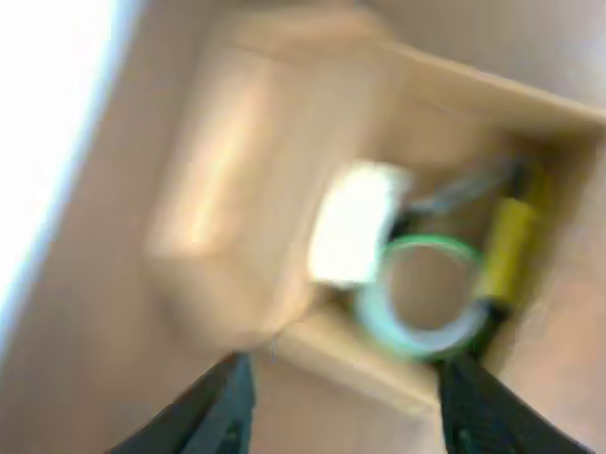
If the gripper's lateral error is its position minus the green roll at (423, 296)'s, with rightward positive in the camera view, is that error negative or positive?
negative
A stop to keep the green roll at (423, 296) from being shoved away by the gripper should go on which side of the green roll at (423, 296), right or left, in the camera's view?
right
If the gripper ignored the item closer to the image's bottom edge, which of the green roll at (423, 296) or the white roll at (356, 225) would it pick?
the white roll
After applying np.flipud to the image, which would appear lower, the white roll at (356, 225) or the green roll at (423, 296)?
the white roll
